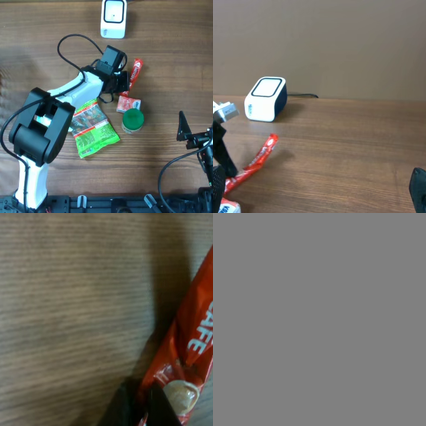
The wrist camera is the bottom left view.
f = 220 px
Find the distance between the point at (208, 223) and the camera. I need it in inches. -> 4 inches
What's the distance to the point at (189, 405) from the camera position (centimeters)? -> 9 centimeters
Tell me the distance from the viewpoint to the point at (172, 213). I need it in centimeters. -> 10 centimeters
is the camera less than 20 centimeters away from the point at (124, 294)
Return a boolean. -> true
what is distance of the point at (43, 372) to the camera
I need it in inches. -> 4 inches
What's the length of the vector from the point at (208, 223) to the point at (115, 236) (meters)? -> 0.05 meters
